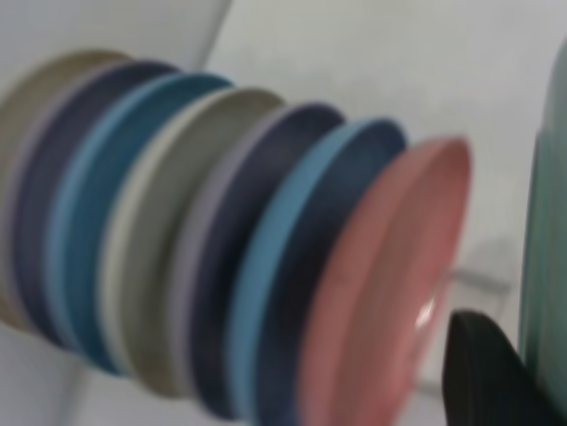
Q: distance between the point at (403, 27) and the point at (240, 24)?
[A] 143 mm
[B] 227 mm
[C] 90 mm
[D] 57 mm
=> [A]
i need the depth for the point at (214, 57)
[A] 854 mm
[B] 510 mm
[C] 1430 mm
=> [B]
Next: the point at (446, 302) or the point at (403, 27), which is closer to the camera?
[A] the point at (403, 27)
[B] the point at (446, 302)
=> [B]
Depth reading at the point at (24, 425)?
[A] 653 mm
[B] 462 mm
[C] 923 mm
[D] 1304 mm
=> [B]
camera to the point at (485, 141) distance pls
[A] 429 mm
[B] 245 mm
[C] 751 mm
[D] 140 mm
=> [A]
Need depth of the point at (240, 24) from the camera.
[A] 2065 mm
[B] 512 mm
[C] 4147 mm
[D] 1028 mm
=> [B]
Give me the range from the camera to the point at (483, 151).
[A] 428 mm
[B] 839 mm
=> [A]
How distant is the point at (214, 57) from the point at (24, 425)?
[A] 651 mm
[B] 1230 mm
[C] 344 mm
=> [C]
